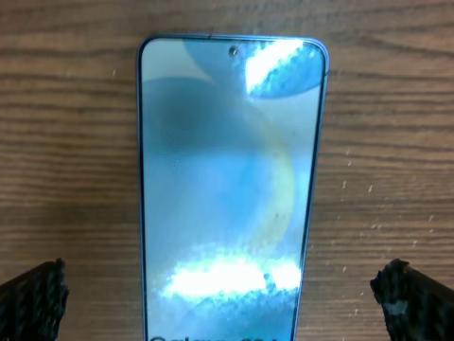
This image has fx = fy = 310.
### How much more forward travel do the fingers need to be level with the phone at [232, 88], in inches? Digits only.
2.3

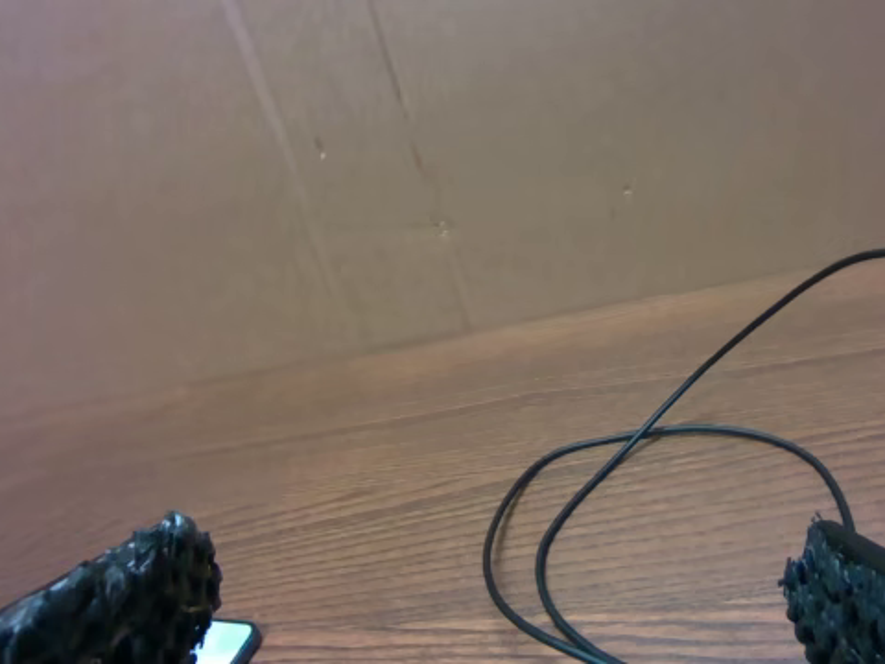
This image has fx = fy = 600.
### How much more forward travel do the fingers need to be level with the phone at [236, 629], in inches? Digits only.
6.5

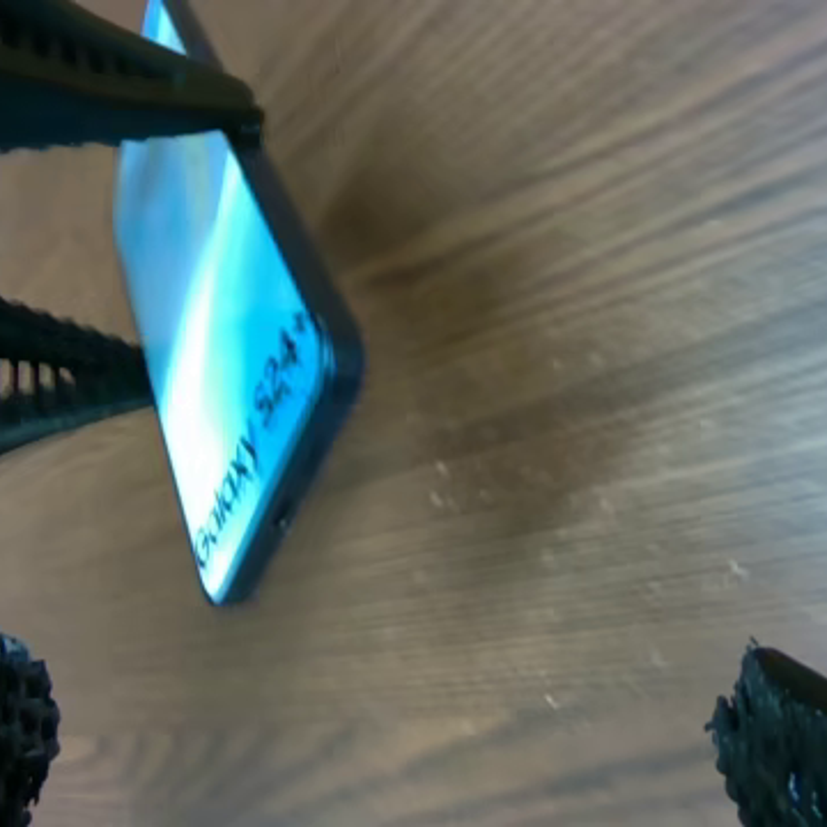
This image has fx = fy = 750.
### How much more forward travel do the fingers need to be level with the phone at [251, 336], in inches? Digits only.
2.4

